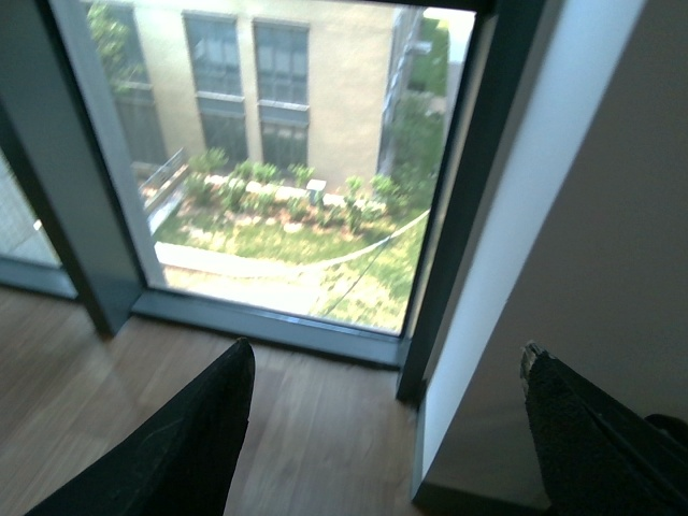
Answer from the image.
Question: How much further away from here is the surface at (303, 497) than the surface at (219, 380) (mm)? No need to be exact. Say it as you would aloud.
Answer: seven hundred fifty-two millimetres

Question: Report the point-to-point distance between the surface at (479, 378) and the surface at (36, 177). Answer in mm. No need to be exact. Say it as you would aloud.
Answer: eight hundred forty-five millimetres

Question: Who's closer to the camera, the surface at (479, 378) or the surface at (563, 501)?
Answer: the surface at (563, 501)

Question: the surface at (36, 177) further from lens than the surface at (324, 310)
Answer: nope

